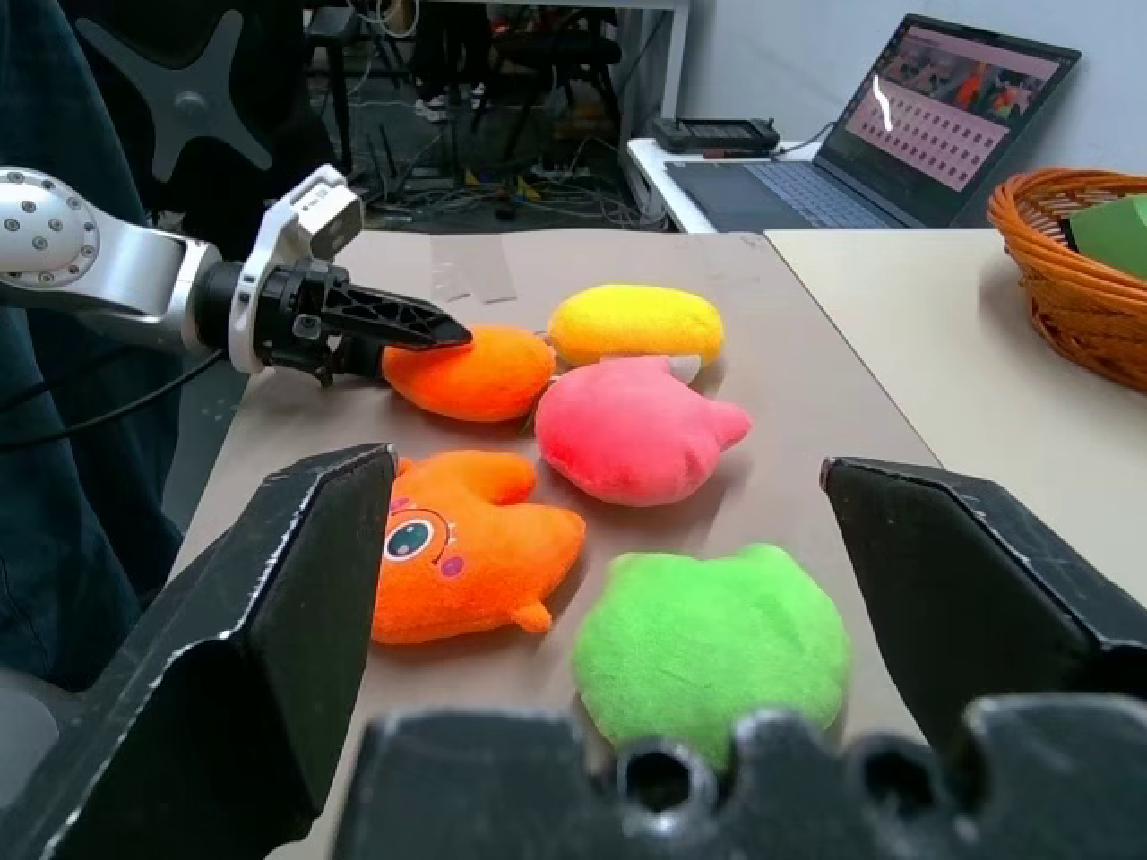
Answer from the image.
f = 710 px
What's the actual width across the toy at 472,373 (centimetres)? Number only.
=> 4.2
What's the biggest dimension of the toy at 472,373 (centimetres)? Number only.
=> 9.5
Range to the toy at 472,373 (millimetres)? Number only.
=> 369
